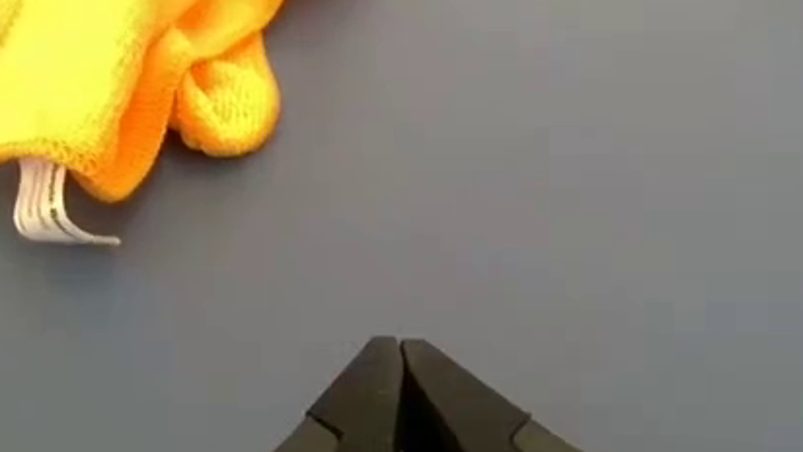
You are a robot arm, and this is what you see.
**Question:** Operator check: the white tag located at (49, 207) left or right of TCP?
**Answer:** left

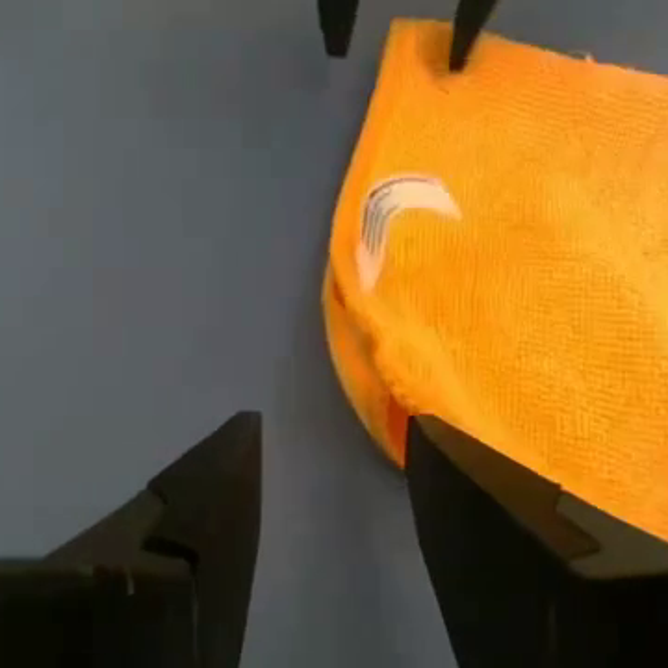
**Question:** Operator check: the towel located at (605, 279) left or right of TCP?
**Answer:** right

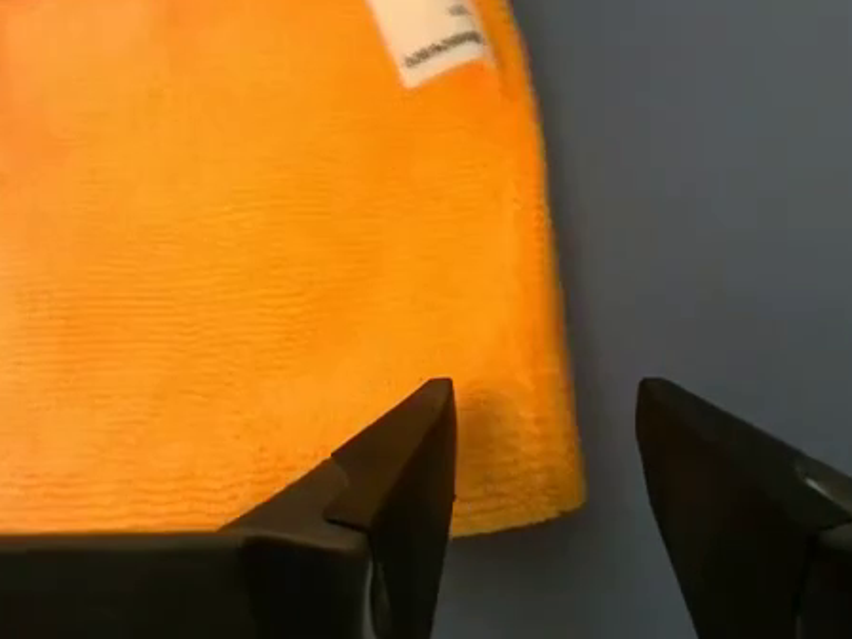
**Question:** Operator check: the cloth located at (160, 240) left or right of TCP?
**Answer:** left

